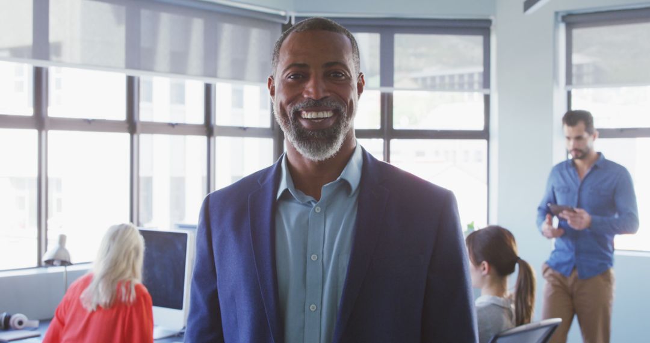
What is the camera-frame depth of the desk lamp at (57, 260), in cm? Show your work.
Edge pixels: (58, 236), (67, 286)
True size across the view ~ 27.3 cm
Size in the image = sqrt((67 - 58)**2 + (286 - 236)**2) = 51 px
Focal length ~ 640 px
Depth = focal length * true size / size in the image = 640 * 27.3 / 51 = 342.6 cm
